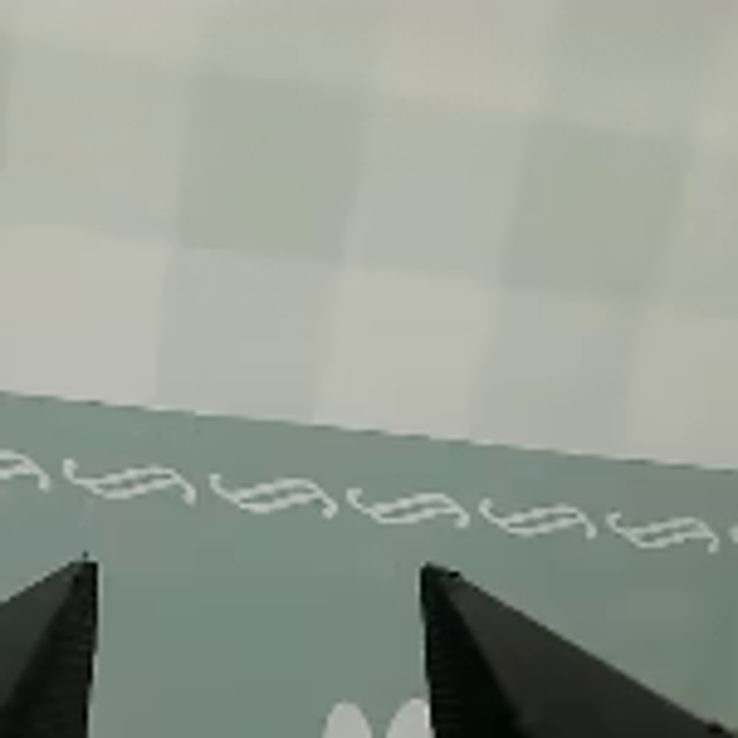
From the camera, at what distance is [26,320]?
261 millimetres

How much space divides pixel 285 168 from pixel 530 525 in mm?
109

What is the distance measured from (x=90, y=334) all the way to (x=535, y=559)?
0.414 ft

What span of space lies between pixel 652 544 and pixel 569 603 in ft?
0.086

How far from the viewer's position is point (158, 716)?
0.954 feet

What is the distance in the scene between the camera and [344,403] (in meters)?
0.282

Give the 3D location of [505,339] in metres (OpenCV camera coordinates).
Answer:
(0.033, -0.007, 0.287)

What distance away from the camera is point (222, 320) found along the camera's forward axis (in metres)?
0.271

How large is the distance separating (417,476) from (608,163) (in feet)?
0.284

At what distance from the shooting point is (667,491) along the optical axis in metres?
0.307

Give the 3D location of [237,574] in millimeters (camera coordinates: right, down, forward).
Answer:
(-32, 51, 286)

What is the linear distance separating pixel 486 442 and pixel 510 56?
91mm

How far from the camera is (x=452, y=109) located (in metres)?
0.271

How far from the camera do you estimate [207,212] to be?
26.4 centimetres

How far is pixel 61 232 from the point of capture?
0.846 ft

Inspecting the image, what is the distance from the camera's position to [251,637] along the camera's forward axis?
291 millimetres

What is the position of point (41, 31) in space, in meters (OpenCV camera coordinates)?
(-0.069, -0.072, 0.247)

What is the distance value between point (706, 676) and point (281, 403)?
0.142 metres
